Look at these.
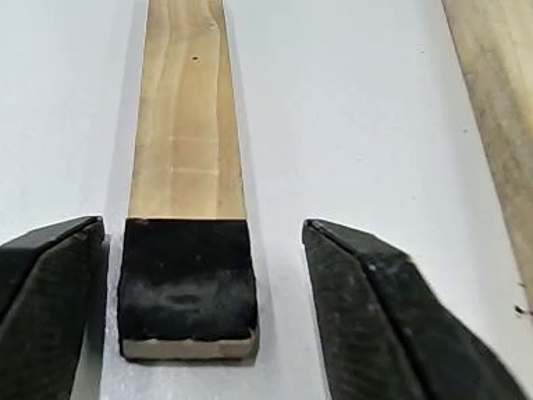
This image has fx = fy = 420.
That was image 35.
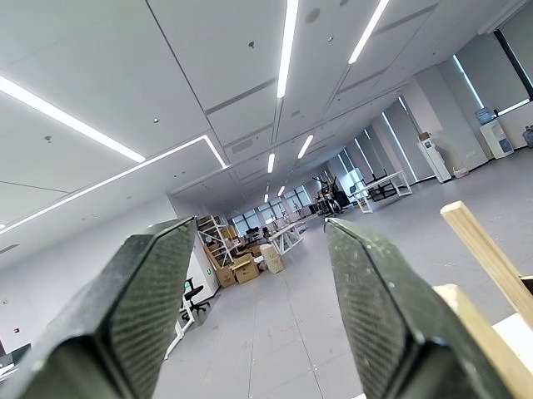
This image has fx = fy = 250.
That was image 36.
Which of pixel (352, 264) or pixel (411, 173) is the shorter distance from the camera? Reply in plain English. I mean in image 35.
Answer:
For pixel (352, 264) versus pixel (411, 173), closer to the camera is pixel (352, 264).
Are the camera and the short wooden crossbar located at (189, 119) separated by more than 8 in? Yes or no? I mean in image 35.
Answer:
no
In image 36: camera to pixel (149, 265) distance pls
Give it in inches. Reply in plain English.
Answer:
The estimated depth of pixel (149, 265) from the camera is 2.6 in.
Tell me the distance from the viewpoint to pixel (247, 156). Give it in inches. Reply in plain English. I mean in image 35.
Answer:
The z-distance from the camera to pixel (247, 156) is 4.8 in.
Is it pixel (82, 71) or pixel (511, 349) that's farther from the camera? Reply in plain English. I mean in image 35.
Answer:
Comparing pixel (82, 71) with pixel (511, 349), the object at greater depth is pixel (82, 71).
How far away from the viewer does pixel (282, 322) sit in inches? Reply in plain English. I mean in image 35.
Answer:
Relative to the camera, pixel (282, 322) sits at a depth of 3.8 in.
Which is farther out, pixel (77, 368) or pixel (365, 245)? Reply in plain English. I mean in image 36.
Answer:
Of the pair pixel (77, 368) and pixel (365, 245), the one farther out is pixel (365, 245).
